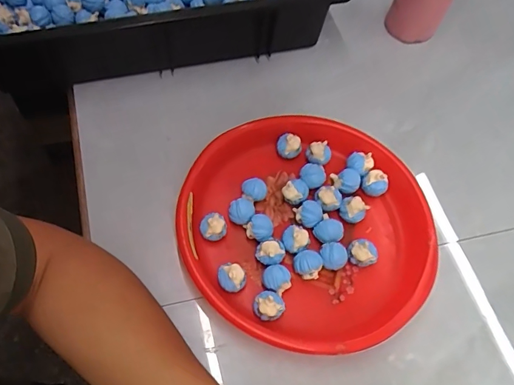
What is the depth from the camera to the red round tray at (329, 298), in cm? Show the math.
Opposite edges: (176, 234), (437, 235)
True size across the view ~ 27.2 cm
Size in the image = sqrt((437 - 176)**2 + (235 - 234)**2) = 261 px
Focal length ~ 430 px
Distance = focal length * true size / size in the image = 430 * 27.2 / 261 = 44.8 cm
